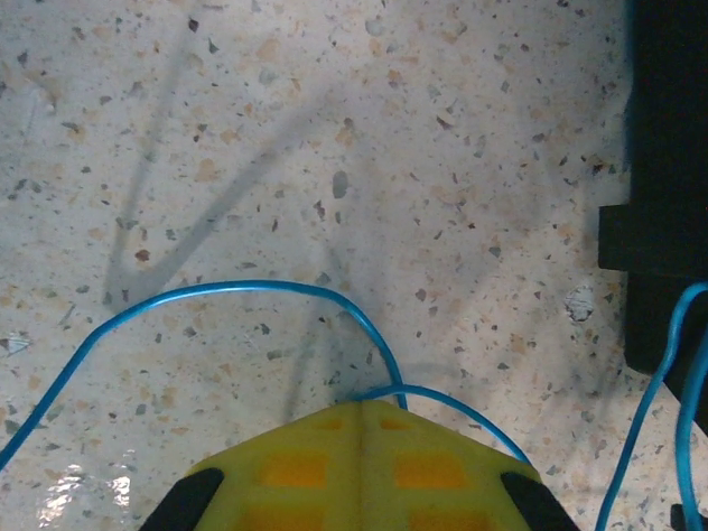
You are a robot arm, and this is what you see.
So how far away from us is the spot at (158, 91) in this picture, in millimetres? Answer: The depth is 83mm.
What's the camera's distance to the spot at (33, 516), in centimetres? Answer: About 8.3cm.
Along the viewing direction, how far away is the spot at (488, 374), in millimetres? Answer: I'd estimate 99mm.
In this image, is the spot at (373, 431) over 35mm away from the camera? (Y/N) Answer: Y.
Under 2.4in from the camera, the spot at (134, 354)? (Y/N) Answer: N.
